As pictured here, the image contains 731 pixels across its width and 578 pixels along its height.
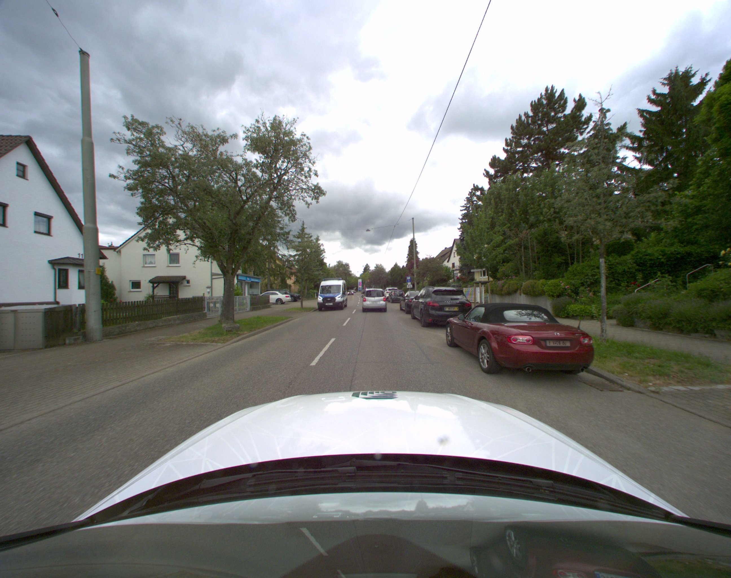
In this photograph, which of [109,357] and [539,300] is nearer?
[109,357]

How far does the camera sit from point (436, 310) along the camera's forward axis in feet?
33.7

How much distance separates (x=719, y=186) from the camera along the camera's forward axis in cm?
952

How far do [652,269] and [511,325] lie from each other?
13411 mm

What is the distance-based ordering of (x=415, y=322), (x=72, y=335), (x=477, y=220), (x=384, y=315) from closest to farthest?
(x=72, y=335) → (x=415, y=322) → (x=477, y=220) → (x=384, y=315)

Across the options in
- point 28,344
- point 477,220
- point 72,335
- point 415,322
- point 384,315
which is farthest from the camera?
point 384,315

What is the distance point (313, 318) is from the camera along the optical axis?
15.8m

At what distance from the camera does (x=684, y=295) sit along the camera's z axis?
26.5 feet

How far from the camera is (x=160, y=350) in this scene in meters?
7.48

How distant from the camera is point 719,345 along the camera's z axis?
20.1ft

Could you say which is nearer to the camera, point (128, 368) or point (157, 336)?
point (128, 368)

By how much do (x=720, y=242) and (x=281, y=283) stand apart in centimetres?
4927

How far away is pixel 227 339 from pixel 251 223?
4534 millimetres

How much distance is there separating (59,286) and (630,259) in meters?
30.5

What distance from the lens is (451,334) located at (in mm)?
7175

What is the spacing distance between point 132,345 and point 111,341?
1.37 m

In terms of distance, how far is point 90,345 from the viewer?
26.4ft

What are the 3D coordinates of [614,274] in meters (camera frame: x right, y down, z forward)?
(11.34, -0.58, 12.69)

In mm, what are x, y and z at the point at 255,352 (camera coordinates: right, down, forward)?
(-3046, 1688, 7228)

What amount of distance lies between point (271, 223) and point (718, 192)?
18314 mm

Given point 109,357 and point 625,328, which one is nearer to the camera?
point 109,357

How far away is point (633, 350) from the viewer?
5695 millimetres

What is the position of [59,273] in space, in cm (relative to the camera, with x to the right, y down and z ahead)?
(-1830, -83, 1609)
